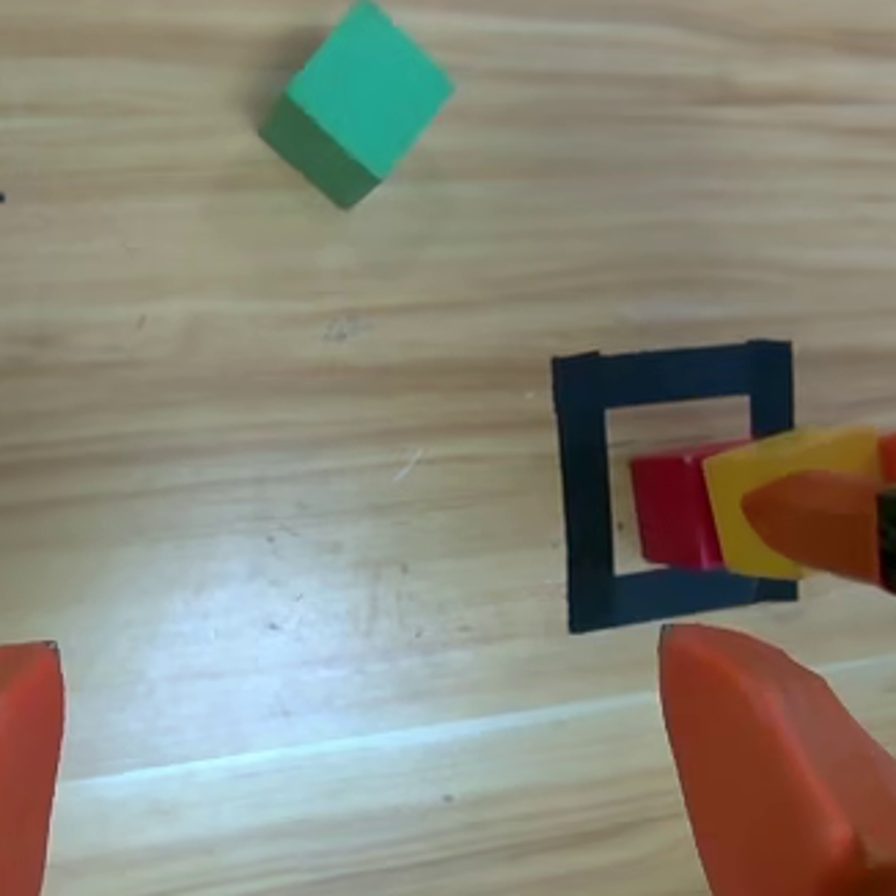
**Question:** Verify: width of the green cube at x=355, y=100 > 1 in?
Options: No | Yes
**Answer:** Yes

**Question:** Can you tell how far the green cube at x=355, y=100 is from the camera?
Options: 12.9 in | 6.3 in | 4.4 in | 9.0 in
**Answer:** 12.9 in

